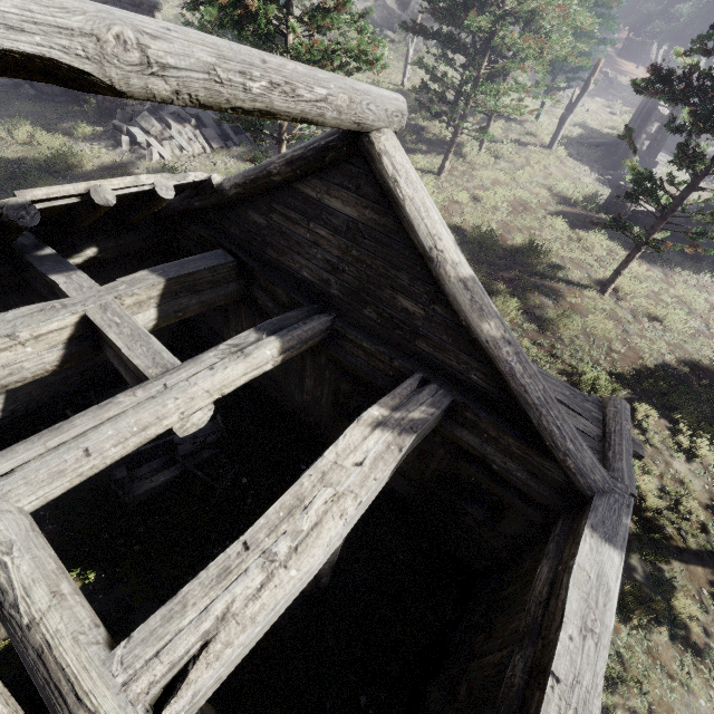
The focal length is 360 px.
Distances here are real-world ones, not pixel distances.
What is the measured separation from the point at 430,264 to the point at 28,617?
14.9 feet

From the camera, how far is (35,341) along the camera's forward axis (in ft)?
14.2

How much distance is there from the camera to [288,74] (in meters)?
2.95

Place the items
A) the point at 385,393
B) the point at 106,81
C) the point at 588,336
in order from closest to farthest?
the point at 106,81 < the point at 385,393 < the point at 588,336

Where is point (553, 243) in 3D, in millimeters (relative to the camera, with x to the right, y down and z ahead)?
(9333, -5367, 16922)

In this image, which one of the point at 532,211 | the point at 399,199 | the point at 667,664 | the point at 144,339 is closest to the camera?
the point at 399,199

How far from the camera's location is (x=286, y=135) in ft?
38.3

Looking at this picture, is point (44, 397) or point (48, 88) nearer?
point (44, 397)

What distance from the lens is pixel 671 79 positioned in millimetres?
10445

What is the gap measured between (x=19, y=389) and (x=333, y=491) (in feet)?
24.4

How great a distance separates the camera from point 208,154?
16.6 metres

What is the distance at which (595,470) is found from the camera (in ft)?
13.4

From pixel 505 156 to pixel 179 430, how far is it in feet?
84.4

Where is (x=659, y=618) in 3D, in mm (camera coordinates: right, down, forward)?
(5922, 5115, 6980)

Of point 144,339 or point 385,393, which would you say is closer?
point 144,339

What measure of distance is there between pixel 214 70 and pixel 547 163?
2615 cm

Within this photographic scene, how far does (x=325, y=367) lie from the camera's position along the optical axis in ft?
21.2

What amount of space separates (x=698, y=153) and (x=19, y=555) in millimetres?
16878

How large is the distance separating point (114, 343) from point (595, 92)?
2258 inches

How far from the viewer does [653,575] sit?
24.9 ft

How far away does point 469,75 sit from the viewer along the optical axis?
17.5 metres

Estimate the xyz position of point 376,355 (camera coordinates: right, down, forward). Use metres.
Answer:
(0.29, -0.02, 5.26)

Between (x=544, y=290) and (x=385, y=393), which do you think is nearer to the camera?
(x=385, y=393)
